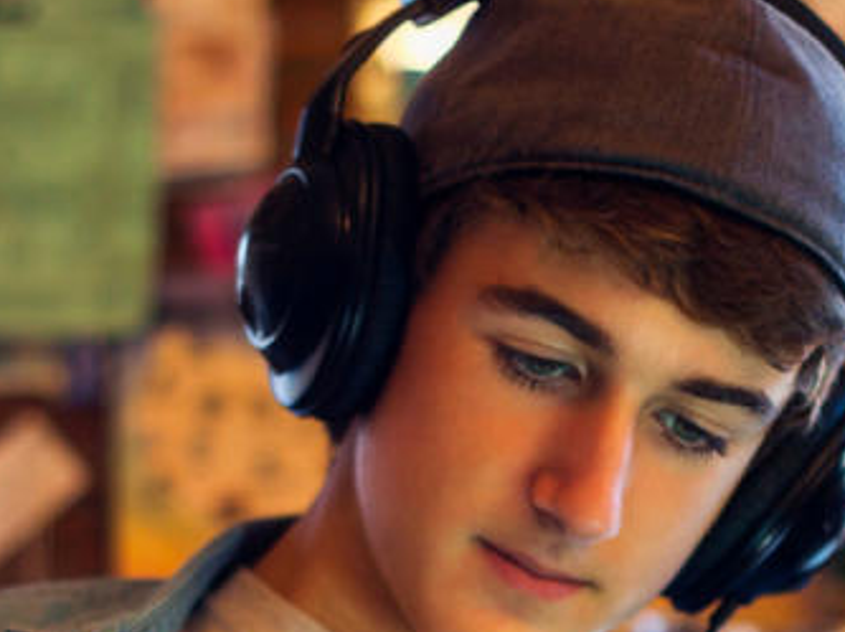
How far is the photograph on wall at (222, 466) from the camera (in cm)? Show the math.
Endpoints: (166, 326), (166, 575)
Real size: about 22.8 cm
Size in the image = 575 - 326 = 249 px
Focal length: about 2080 px
Distance from the camera = focal length * real size / size in the image = 2080 * 22.8 / 249 = 190.5 cm
